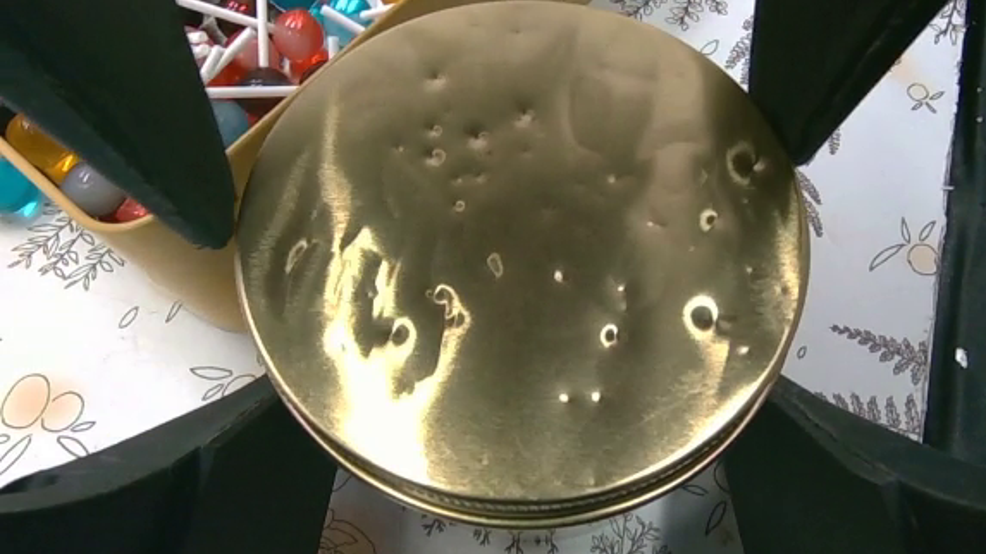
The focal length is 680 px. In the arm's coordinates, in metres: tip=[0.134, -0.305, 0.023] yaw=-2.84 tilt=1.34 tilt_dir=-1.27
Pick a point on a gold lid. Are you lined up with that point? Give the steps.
Gold lid: pixel (522, 236)
Spot straight below the gripper: (530, 359)
Error right in the picture: about 0.000 m
Error up in the picture: about -0.003 m
Picture right, in the arm's axes = (cos(yaw), sin(yaw)) = (cos(-2.84), sin(-2.84)) = (-0.955, -0.297)
Picture up, in the arm's axes = (-sin(yaw), cos(yaw)) = (0.297, -0.955)
Move = error right * picture right + error up * picture up = 0.000 * (-0.955, -0.297) + (-0.003) * (0.297, -0.955) = (-0.001, 0.003) m
New position = tip + move = (0.134, -0.305) + (-0.001, 0.003) = (0.133, -0.302) m
Distance to move = sqrt((-0.001)^2 + 0.003^2) = 0.003 m
Lined up (within 0.02 m)? 0.003 < 0.02, so yes
